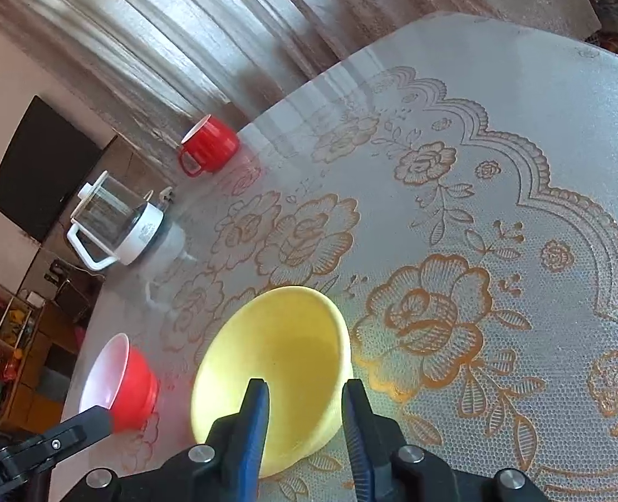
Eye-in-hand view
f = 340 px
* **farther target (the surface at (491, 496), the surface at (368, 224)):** The surface at (368, 224)
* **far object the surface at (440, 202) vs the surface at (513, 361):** The surface at (440, 202)
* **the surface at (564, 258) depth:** 6.0 inches
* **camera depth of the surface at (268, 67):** 59.5 inches
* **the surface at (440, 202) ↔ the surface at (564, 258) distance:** 4.0 inches
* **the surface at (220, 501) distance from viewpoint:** 2.3 inches
